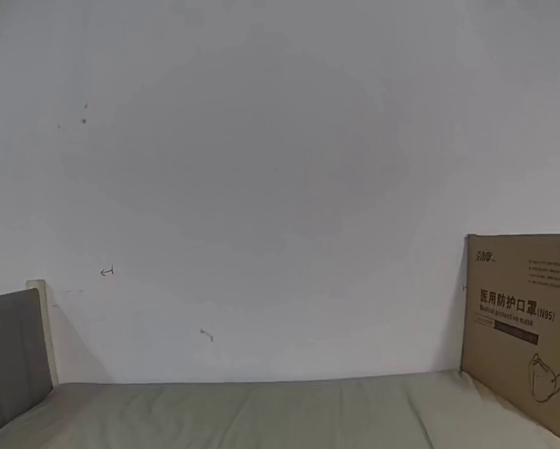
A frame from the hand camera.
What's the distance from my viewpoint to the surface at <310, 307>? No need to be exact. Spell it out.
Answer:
One thousand one hundred thirteen millimetres
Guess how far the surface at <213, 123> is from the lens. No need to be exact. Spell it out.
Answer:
One thousand one hundred thirty-eight millimetres
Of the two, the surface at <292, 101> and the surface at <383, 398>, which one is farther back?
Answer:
The surface at <292, 101>
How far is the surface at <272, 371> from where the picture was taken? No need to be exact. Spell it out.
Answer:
One thousand eighty-four millimetres
